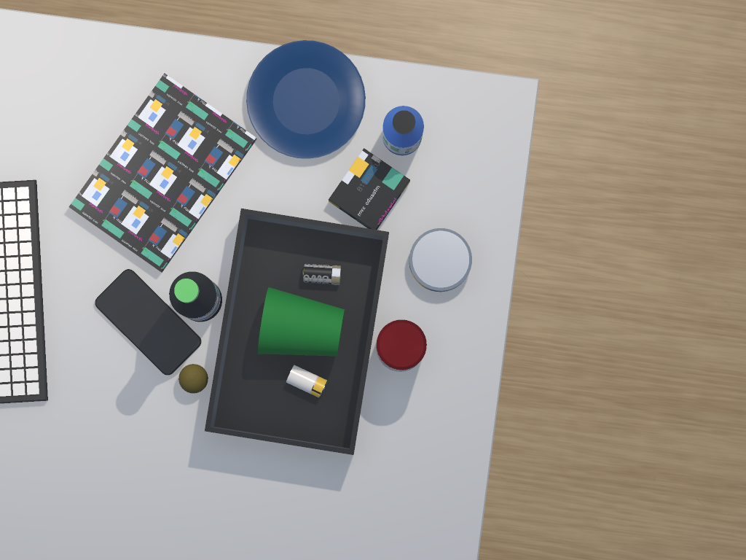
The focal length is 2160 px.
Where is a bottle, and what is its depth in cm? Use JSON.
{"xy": [403, 130], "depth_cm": 282.1}
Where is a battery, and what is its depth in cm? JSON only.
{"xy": [307, 381], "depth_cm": 291.6}
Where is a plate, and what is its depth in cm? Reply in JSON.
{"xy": [305, 99], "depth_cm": 296.5}
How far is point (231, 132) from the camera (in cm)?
294.7
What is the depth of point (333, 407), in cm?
294.0
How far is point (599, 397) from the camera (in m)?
3.550
